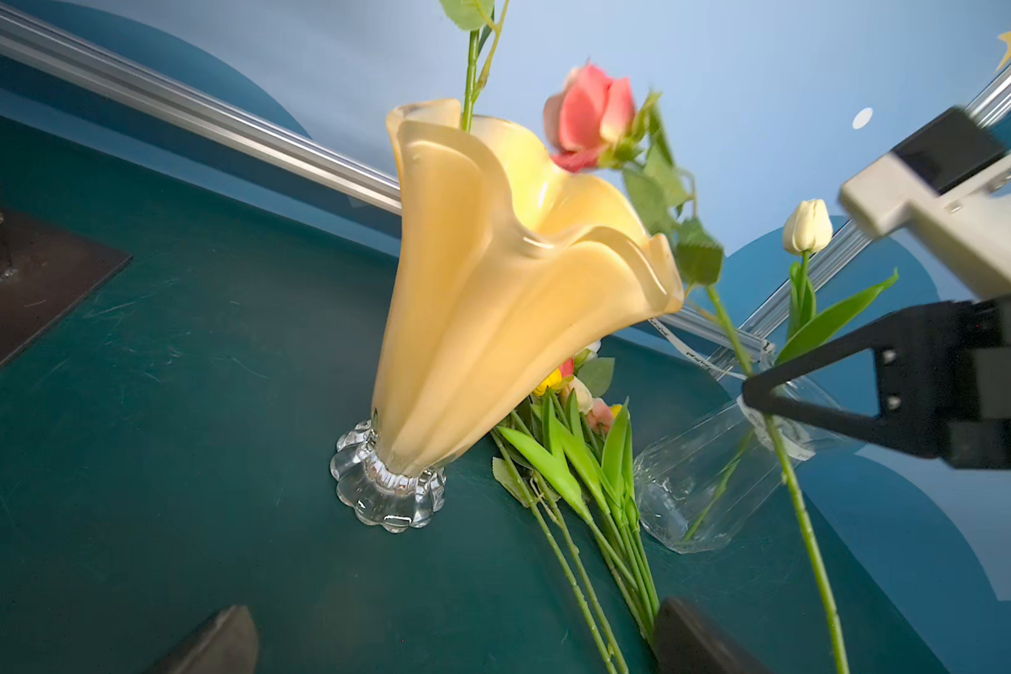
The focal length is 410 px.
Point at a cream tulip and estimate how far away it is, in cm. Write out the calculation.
Location: (806, 228)
Endpoints: (803, 201), (810, 252)
Span in pixels = √((810 − 803)² + (252 − 201)²) = 51 px
Physical span ≈ 4.2 cm
Depth = focal length × physical span ÷ span in pixels = 410 × 4.2 ÷ 51 = 33.8 cm
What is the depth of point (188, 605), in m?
0.207
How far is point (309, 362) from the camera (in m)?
0.342
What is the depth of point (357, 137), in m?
0.490
